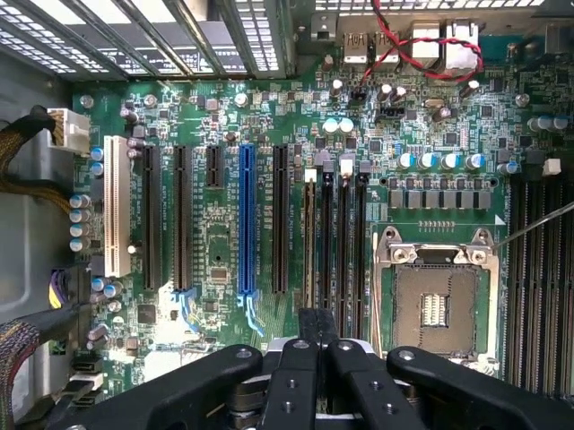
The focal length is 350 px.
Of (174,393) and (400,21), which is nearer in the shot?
(174,393)

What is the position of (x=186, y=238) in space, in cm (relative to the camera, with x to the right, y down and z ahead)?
(-6.2, 1.2, 22.0)

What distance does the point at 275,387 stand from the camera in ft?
0.277

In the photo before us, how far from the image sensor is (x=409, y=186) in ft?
0.705

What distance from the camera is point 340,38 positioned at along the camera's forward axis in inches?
7.89

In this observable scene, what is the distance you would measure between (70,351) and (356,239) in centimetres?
18.4

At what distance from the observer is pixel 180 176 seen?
21.5 cm

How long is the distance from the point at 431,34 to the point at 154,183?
0.177m

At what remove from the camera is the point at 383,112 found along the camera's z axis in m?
0.206

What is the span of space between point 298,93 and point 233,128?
4.5cm

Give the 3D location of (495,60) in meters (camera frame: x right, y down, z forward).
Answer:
(0.127, -0.096, 0.211)

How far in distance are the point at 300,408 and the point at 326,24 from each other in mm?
181

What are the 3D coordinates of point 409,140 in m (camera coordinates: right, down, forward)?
(0.075, -0.048, 0.215)

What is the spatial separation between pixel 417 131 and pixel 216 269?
15.1 cm

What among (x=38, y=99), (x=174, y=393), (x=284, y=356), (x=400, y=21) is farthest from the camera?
(x=38, y=99)

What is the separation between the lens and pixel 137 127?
0.220 m

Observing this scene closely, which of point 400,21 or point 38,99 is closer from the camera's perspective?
point 400,21

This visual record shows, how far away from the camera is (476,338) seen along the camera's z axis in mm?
216

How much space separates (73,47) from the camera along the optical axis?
0.587 feet

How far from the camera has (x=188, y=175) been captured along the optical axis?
0.715ft

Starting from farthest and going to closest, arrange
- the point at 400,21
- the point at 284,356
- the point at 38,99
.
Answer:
the point at 38,99 > the point at 400,21 > the point at 284,356

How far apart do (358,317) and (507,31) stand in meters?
0.184

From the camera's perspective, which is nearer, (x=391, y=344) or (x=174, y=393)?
(x=174, y=393)
